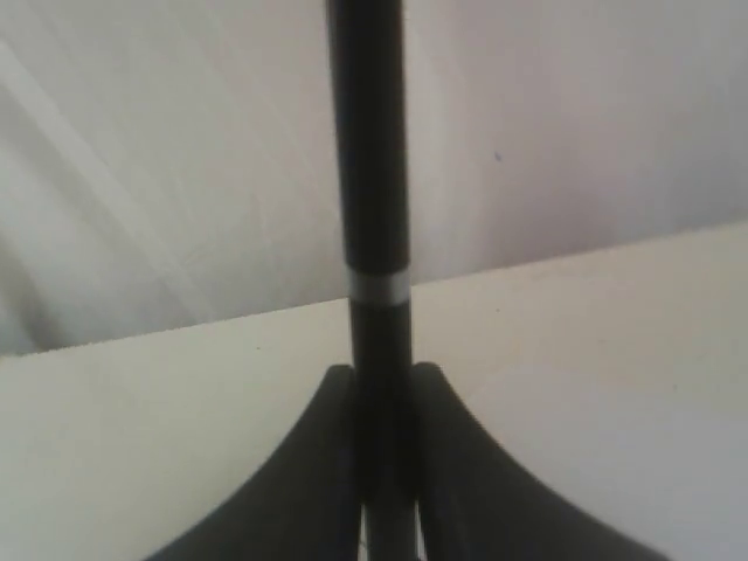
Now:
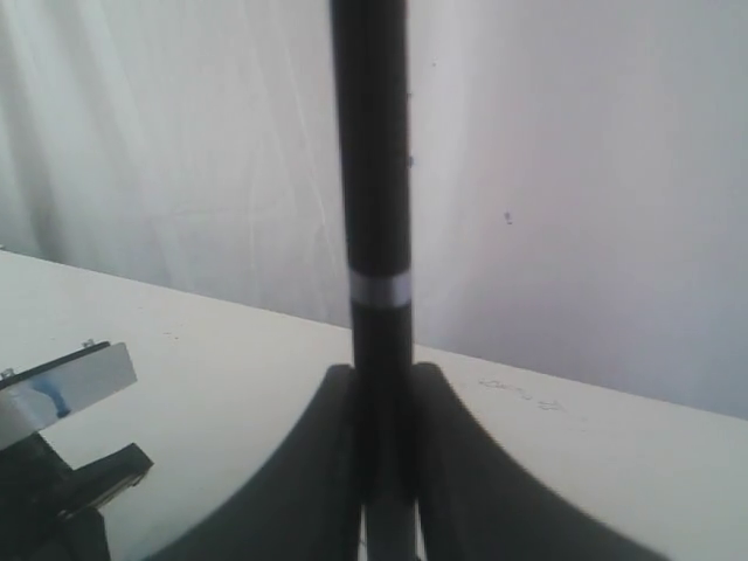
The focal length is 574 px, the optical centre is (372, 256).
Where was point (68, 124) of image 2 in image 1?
[44, 219]
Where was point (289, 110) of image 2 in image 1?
[279, 135]
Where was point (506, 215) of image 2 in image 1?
[495, 155]
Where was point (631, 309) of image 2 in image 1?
[609, 189]
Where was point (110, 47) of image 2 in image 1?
[77, 135]
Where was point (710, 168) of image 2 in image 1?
[635, 71]
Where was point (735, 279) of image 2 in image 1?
[675, 141]
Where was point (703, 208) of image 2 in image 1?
[638, 100]
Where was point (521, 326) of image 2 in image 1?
[531, 234]
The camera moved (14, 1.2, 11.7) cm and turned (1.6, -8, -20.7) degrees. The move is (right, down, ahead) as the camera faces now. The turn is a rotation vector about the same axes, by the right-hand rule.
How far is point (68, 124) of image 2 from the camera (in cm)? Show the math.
Same point in image 1: (44, 219)
Lens distortion: small
With the camera's turn undone = (44, 219) rotated by (-1.6, 8, 20.7) degrees = (171, 144)
Parallax in x = 171 - 68 = 103 px
Pixels from centre = 171 - 372 = -201 px
Depth = (focal length * move right - pixels from centre * move ahead) / parallax = (574 * 14 - (-201) * 11.7) / 103 = (8036 - (-2351.7)) / 103 = 10387.7 / 103 = 100.9 cm
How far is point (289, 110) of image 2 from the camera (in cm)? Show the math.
Same point in image 1: (279, 135)
Lens distortion: small
With the camera's turn undone = (279, 135) rotated by (-1.6, 8, 20.7) degrees = (404, 142)
Parallax in x = 404 - 289 = 115 px
Pixels from centre = 404 - 372 = 32 px
Depth = (focal length * move right - pixels from centre * move ahead) / parallax = (574 * 14 - 32 * 11.7) / 115 = (8036 - 374.4) / 115 = 7661.6 / 115 = 66.6 cm
